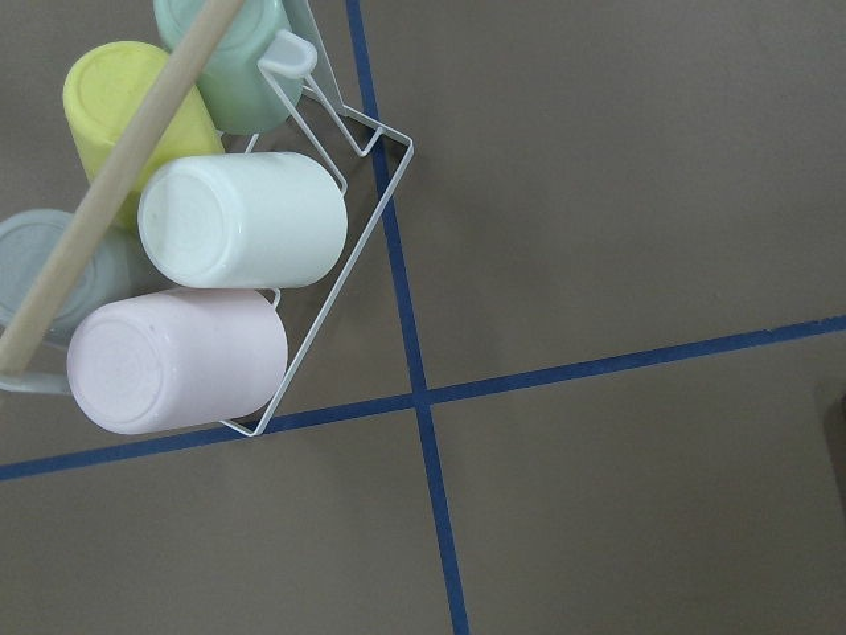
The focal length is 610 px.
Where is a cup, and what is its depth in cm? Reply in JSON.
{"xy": [177, 357], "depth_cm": 25.9}
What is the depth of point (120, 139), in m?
0.260
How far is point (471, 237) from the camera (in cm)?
42.2
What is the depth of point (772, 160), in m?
0.419
